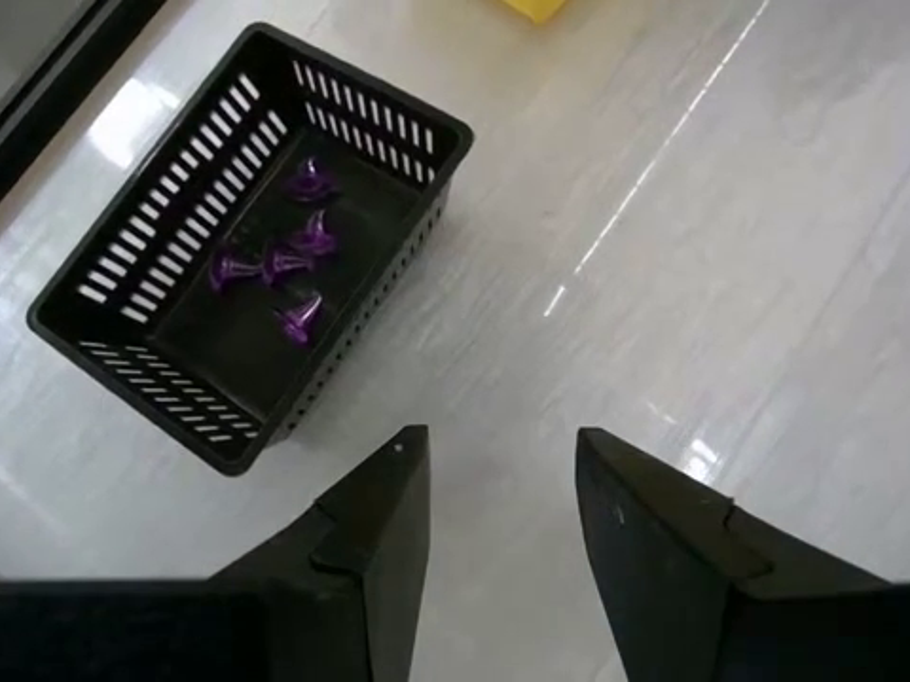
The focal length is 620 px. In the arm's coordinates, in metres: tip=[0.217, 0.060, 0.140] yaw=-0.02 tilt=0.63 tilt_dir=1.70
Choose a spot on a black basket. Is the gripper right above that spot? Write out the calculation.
Black basket: pixel (184, 347)
Where the gripper would land: (514, 491)
Error right in the image: about -0.147 m
Error up in the image: about 0.064 m
Image right, in the arm's axes = (cos(yaw), sin(yaw)) = (cos(-0.02), sin(-0.02)) = (1.000, -0.020)
Image up, in the arm's axes = (-sin(yaw), cos(yaw)) = (0.020, 1.000)
Move = error right * image right + error up * image up = -0.147 * (1.000, -0.020) + 0.064 * (0.020, 1.000) = (-0.146, 0.067) m
Target = tip + move = (0.217, 0.060) + (-0.146, 0.067) = (0.071, 0.127) m
Length of the move = sqrt((-0.146)^2 + 0.067^2) = 0.161 m
Lined up (within 0.02 m)? 0.161 >= 0.02, so no
